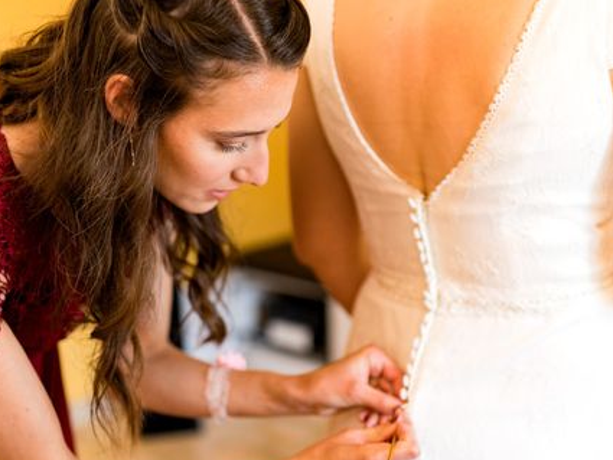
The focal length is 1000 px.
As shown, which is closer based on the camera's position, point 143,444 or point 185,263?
point 185,263

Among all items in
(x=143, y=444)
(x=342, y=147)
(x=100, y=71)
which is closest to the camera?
(x=100, y=71)

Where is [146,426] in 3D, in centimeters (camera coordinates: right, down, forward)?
(-54, 66, 333)

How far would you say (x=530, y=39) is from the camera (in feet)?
3.24

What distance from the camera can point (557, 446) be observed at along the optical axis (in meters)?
1.10

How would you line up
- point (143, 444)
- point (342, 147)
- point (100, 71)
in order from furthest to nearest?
point (143, 444) > point (342, 147) > point (100, 71)

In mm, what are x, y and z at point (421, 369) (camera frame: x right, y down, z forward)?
(135, 164, 1159)

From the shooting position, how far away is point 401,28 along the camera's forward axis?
108 cm

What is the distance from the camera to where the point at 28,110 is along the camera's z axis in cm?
110

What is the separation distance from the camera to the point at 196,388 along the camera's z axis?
1.36m

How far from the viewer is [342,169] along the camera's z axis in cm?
131

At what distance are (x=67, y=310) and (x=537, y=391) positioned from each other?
0.55 meters

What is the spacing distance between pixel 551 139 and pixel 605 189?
4.0 inches

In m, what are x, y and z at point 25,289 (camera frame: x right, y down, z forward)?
(-0.32, 0.07, 1.13)

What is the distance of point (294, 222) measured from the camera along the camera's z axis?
4.61 feet

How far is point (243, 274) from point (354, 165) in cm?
254

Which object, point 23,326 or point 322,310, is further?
point 322,310

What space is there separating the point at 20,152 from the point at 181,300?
211cm

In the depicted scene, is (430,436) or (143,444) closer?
(430,436)

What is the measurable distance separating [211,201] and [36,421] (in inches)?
11.9

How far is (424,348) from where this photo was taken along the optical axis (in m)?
1.16

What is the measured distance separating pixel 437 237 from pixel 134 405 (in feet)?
1.41

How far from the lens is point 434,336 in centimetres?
116
